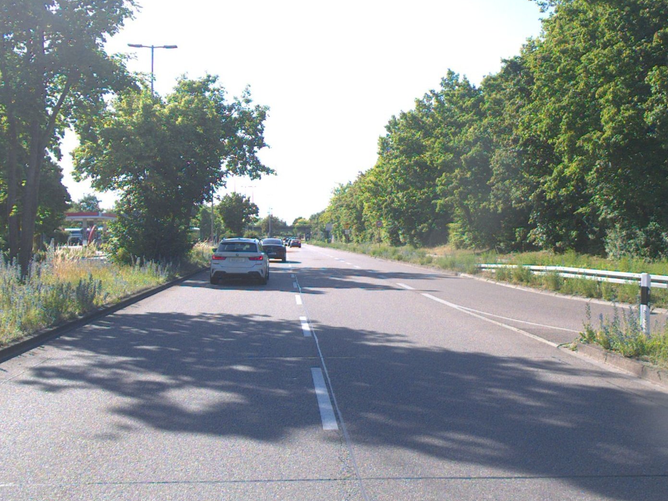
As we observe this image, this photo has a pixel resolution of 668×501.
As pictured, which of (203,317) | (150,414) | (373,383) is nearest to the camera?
(150,414)

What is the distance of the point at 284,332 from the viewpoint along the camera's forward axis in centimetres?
1263

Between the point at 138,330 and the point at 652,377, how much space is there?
7.79 m

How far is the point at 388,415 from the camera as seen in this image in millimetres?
6872

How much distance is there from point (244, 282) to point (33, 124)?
384 inches

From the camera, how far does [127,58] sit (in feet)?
63.1

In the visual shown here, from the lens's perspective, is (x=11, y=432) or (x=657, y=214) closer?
(x=11, y=432)

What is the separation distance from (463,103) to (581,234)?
55.9 ft

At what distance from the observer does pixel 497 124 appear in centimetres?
3856

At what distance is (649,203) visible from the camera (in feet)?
99.6

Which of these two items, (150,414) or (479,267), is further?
(479,267)

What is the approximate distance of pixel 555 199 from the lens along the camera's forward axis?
34951mm

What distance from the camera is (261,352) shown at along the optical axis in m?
10.3

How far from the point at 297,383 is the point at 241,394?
81cm

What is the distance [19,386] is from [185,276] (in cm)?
1966

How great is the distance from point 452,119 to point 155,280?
31996 mm

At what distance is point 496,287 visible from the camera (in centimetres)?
2551

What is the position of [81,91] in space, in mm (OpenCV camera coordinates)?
(-6449, -3885, 19979)

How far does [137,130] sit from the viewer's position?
98.5ft

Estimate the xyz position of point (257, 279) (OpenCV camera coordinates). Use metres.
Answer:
(-2.42, 0.88, 24.64)

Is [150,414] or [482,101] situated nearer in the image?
[150,414]

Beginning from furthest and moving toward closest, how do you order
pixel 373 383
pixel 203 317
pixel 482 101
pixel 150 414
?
pixel 482 101 → pixel 203 317 → pixel 373 383 → pixel 150 414

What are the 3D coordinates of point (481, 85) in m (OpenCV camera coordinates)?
(9.20, -9.79, 47.76)
